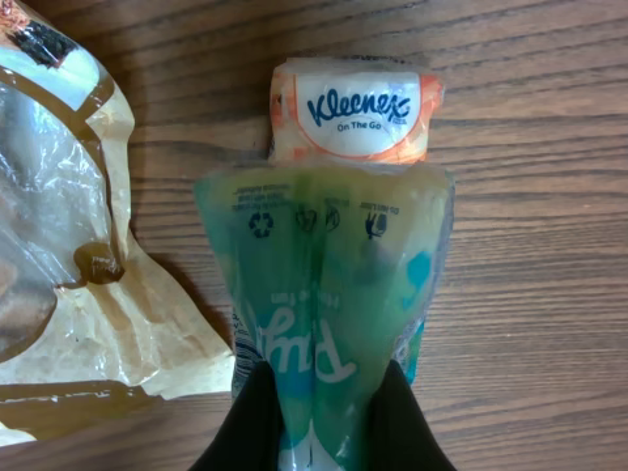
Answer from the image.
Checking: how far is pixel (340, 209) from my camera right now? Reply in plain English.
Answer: That's 7.7 cm.
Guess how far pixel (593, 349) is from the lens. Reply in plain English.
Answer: It's 21.9 cm away.
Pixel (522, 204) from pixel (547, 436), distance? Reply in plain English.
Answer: It's about 16.2 cm.
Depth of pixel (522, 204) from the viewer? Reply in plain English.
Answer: The camera is 17.6 cm from pixel (522, 204).
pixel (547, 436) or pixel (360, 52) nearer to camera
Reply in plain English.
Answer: Pixel (360, 52), it seems.
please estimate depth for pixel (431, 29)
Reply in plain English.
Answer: It's roughly 14.2 cm from the lens.
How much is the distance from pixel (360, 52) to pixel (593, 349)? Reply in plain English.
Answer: Around 18.9 cm, point to point.
